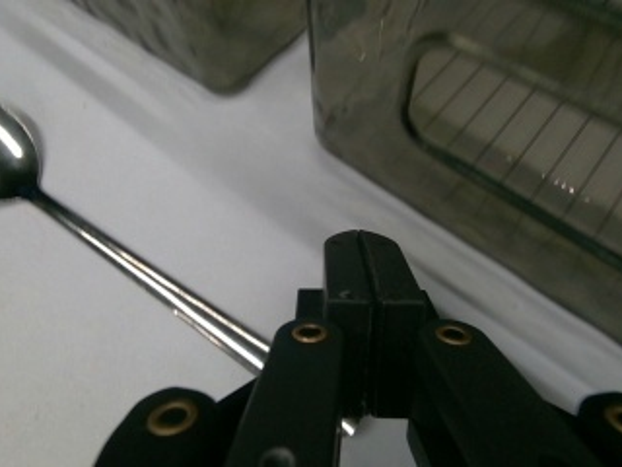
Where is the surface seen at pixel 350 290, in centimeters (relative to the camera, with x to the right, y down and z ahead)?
(0.7, 1.0, 7.5)

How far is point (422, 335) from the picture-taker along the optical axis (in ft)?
0.22

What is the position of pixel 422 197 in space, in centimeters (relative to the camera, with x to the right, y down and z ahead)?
(3.3, -1.1, 12.5)

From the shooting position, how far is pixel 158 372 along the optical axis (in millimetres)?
117

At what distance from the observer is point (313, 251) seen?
0.13 metres

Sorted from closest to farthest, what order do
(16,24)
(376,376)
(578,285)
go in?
(376,376) < (578,285) < (16,24)

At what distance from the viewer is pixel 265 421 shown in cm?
5.0

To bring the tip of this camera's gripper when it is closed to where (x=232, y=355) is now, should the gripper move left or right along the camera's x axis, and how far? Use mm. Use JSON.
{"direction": "left", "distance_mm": 32}

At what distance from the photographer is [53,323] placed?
4.97 inches

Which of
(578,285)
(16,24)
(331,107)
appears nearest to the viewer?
(578,285)

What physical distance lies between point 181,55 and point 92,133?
44 millimetres

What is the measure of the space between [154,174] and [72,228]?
0.105ft

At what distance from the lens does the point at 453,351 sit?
0.207 feet

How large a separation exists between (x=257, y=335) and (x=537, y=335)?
3.01 inches

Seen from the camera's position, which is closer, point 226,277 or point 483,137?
point 483,137

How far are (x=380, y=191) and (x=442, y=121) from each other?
0.04 meters

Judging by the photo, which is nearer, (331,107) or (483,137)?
(483,137)

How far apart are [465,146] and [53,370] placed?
0.13 metres

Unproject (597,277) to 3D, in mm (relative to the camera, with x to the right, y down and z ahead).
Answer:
(67, 10, 97)

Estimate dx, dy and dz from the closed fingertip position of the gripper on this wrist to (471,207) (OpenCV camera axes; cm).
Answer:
(3.3, -1.4, 0.1)

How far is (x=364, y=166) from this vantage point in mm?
136

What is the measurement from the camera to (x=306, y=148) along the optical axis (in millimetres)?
147

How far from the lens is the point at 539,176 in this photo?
89mm

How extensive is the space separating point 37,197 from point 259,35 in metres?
0.10

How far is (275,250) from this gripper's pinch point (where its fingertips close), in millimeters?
28

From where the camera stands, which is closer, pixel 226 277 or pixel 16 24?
pixel 226 277

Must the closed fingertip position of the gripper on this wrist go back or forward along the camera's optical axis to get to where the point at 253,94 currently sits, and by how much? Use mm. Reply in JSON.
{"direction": "forward", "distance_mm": 48}
